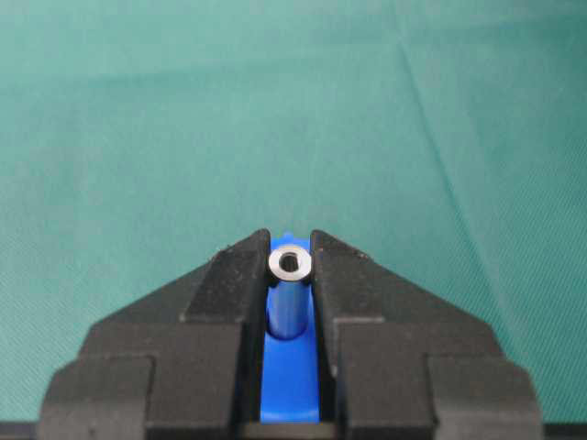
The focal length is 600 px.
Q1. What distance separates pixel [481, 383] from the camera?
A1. approx. 7.9cm

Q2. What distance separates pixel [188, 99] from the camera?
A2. approx. 29.6cm

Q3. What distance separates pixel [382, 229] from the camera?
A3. approx. 25.4cm

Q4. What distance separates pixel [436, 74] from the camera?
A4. approx. 30.3cm

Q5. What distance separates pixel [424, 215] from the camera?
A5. approx. 25.8cm

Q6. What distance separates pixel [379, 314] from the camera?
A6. approx. 9.8cm

